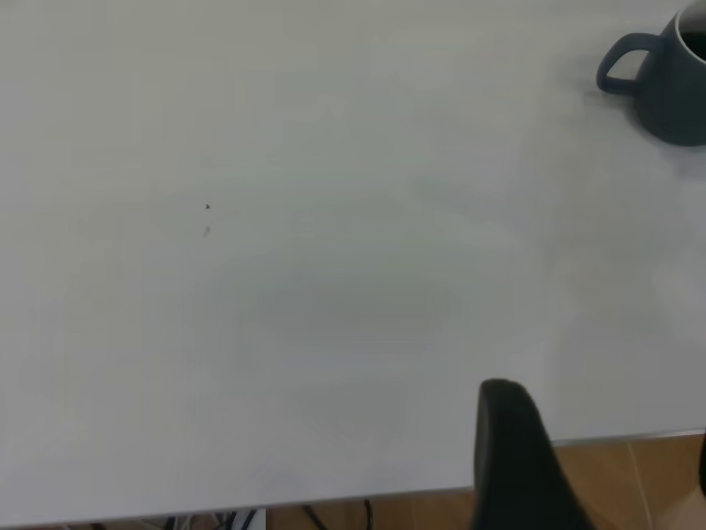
Can you tell how far pixel 512,317 is from the camera? Answer: 49.7cm
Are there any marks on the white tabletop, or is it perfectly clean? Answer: It has a couple of tiny dark specks and some faint smudges.
How far back from the lens is pixel 381,269? Answer: 51.8cm
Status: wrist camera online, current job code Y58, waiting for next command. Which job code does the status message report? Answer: The status message reports job code Y58.
I want to know how far the cup located at 669,77 is from the camera. Answer: 51.5cm
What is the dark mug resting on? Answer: The mug is resting on the white tabletop.
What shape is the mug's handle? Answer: A rounded loop
